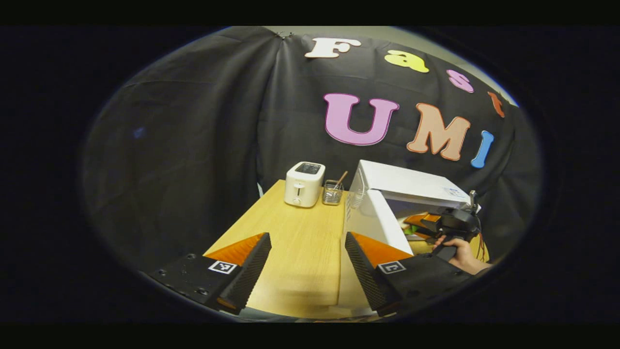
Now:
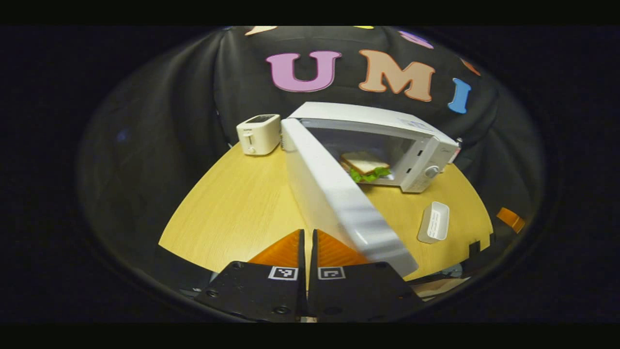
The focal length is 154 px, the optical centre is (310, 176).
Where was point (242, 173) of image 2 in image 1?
[289, 222]
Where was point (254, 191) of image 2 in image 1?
[307, 246]
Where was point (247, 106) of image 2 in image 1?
[291, 148]
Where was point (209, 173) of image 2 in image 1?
[247, 214]
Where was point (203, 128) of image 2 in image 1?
[239, 160]
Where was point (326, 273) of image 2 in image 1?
on the gripper
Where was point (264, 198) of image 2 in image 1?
[320, 254]
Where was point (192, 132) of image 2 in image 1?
[228, 161]
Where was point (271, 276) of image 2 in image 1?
on the gripper
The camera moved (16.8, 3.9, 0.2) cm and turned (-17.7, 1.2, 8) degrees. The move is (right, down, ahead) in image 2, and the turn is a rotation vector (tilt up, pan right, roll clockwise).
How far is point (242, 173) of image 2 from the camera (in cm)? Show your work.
Match in image 1: (289, 222)
Lens distortion: too large to triangulate
Estimated depth ≈ 49.5 cm
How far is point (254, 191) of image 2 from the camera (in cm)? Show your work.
Match in image 1: (307, 246)
Lens distortion: too large to triangulate
Estimated depth ≈ 43.0 cm
